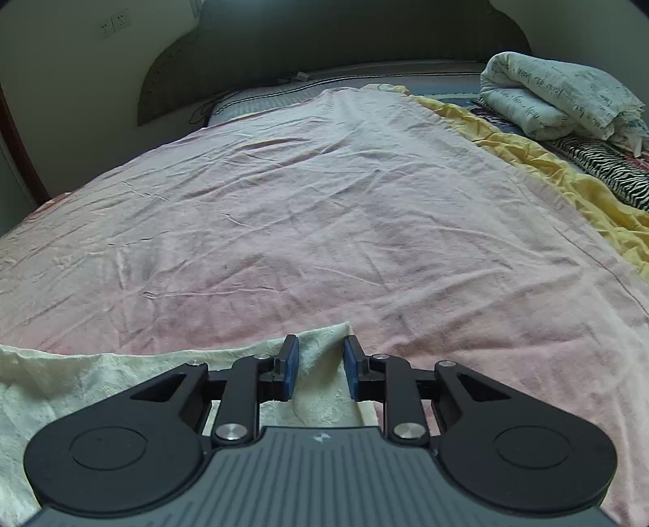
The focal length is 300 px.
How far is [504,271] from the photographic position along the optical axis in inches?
7.63

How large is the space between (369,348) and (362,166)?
0.226 meters

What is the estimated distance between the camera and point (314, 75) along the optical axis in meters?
1.070

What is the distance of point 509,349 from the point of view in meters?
0.154

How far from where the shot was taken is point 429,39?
1077 mm

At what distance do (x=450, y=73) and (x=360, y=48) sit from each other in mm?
414

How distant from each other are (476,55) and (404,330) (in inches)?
66.47

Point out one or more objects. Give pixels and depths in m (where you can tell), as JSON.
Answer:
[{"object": "rolled printed quilt", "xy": [556, 97]}, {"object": "yellow blanket", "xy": [568, 183], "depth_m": 0.283}, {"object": "pants", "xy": [321, 353]}]

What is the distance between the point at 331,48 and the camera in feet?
3.450

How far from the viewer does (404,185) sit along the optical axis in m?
0.289

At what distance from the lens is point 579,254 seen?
19.7 centimetres

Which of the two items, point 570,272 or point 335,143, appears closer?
point 570,272

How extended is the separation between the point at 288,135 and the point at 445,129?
0.238 meters

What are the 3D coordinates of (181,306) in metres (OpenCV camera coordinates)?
(-0.114, 0.031, 0.230)

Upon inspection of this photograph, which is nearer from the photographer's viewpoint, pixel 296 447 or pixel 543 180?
pixel 296 447

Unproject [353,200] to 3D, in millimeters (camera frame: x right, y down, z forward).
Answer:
(32, -66, 287)

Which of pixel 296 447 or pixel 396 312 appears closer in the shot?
pixel 296 447

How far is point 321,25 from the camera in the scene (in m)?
0.974
